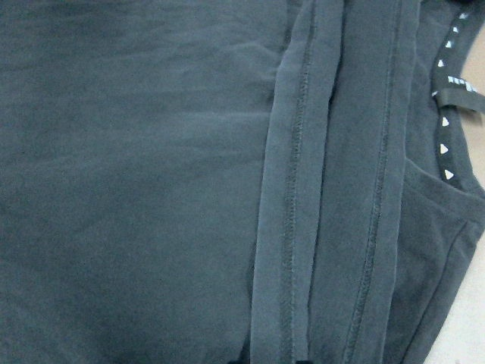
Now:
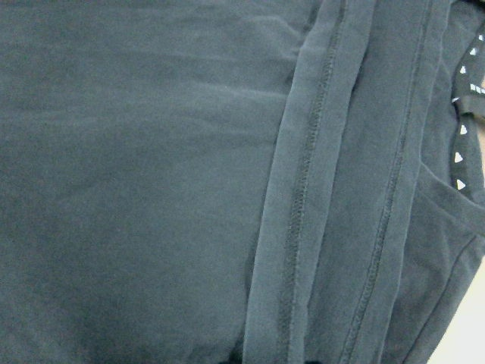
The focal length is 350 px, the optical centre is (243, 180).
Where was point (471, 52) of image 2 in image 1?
[447, 45]
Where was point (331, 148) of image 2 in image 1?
[315, 157]
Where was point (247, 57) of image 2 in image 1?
[230, 83]
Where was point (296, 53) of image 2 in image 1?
[274, 73]
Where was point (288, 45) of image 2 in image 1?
[266, 66]
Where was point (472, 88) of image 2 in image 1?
[450, 80]
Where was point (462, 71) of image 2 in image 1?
[440, 65]
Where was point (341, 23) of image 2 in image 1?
[313, 39]
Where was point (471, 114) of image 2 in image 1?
[452, 105]
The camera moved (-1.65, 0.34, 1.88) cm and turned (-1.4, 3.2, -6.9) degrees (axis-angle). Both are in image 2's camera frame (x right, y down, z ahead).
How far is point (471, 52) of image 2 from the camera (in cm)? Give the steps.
Same point in image 1: (447, 45)
Lens distortion: small
Corrected for the turn = (447, 45) rotated by (1.4, -3.2, 6.9) degrees = (438, 63)
Disparity in x = 438 - 471 = -33 px
Pixels from centre = 438 - 243 = 195 px
Depth = (focal length * move right - pixels from centre * move ahead) / disparity = (350 * (-1.65) - 195 * 1.88) / (-33) = (-577.5 - 366.6) / (-33) = -944.1 / (-33) = 28.6 cm
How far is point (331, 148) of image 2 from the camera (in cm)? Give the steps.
Same point in image 1: (315, 157)
Lens distortion: small
Corrected for the turn = (315, 157) rotated by (1.4, -3.2, 6.9) degrees = (298, 156)
Disparity in x = 298 - 331 = -33 px
Pixels from centre = 298 - 243 = 55 px
Depth = (focal length * move right - pixels from centre * move ahead) / disparity = (350 * (-1.65) - 55 * 1.88) / (-33) = (-577.5 - 103.4) / (-33) = -680.9 / (-33) = 20.6 cm
